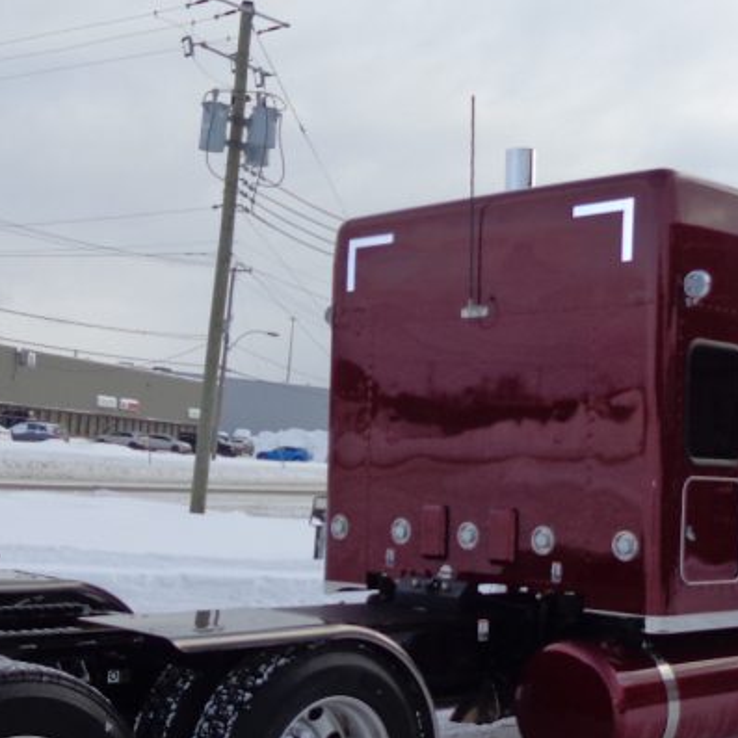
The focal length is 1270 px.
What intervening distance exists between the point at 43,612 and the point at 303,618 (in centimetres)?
133

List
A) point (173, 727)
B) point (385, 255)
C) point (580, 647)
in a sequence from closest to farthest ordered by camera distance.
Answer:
point (173, 727)
point (580, 647)
point (385, 255)

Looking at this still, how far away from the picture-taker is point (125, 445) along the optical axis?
6968 centimetres

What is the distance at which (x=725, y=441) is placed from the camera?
19.0 feet

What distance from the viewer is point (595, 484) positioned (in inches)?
222

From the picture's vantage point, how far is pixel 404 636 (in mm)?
5684

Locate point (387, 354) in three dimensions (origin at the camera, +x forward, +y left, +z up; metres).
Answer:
(6.44, -0.09, 0.07)

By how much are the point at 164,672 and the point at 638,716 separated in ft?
6.92

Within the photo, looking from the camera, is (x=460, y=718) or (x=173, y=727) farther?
(x=460, y=718)

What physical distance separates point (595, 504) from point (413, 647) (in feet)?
3.43

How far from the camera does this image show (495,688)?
5978 mm

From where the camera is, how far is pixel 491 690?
19.5 ft

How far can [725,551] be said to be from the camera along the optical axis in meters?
5.75

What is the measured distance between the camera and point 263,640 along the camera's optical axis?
13.6 feet

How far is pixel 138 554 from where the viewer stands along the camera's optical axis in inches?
572

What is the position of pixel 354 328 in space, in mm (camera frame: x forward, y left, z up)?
(6591, 77, 210)

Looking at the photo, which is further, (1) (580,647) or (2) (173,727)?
(1) (580,647)

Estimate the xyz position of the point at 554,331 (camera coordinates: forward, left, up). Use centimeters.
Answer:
(585, -85, 17)

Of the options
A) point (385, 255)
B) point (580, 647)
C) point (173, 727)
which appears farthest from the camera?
point (385, 255)

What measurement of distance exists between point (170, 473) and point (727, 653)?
1546 inches

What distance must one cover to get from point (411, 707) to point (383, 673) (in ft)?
0.69

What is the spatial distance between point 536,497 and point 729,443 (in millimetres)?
911
